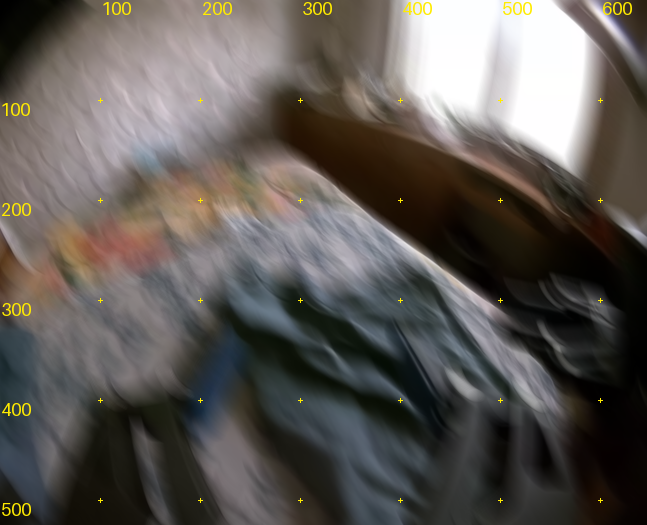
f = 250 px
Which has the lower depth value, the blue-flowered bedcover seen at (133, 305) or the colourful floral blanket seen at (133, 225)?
blue-flowered bedcover
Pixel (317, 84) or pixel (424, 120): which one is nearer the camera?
pixel (424, 120)
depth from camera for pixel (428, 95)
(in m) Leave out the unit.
1.32
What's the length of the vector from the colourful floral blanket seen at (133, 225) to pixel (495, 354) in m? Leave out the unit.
1.05
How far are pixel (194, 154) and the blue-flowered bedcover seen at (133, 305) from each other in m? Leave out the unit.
1.75
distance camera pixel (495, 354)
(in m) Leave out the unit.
0.21
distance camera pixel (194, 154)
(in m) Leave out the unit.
1.52
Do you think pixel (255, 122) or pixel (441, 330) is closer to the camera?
pixel (441, 330)
